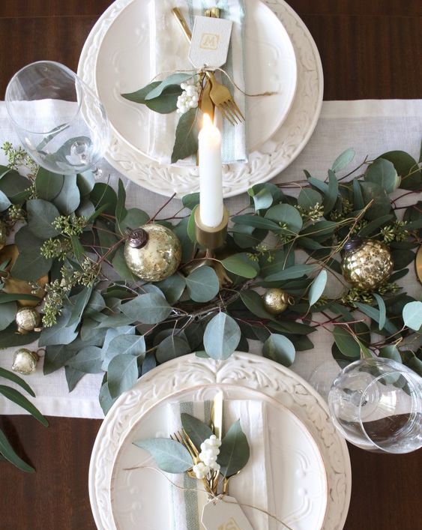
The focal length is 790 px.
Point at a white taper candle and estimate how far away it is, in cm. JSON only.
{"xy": [210, 174], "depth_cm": 73.6}
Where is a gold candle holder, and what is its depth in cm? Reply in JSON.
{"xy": [211, 232], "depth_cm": 76.9}
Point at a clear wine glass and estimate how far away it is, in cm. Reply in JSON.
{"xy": [58, 118], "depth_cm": 96.5}
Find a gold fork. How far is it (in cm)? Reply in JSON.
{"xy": [224, 101], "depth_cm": 92.6}
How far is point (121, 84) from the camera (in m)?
0.96
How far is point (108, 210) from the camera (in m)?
0.95
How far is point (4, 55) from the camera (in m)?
1.03
